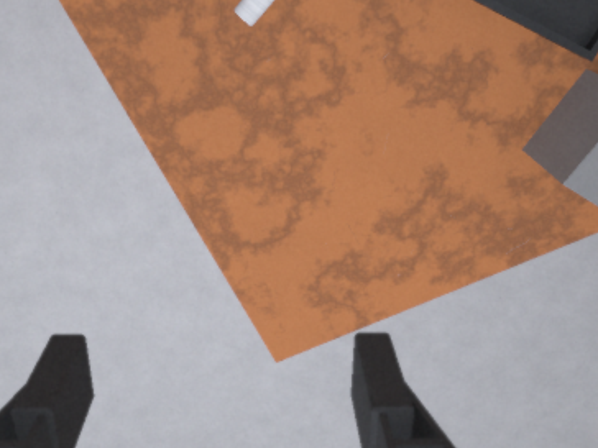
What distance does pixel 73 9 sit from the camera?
360 mm

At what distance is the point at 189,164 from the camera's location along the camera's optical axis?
1.325 feet

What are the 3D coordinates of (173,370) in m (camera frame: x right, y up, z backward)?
(-0.320, -0.373, -1.614)

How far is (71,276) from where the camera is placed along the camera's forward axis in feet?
4.86

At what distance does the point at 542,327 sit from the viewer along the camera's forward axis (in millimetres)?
1627

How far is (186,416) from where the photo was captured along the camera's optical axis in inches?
66.13

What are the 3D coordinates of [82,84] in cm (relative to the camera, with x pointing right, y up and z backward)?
(-44.3, 28.6, -129.5)

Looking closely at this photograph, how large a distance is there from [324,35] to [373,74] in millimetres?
38

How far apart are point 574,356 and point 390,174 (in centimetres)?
145.8

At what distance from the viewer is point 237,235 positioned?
16.81 inches

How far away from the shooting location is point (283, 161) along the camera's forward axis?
407mm

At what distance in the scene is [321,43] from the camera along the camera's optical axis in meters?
0.38

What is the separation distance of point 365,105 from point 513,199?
11.9cm

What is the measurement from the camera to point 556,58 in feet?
1.28

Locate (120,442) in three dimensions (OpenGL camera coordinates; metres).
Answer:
(-0.483, -0.593, -1.705)
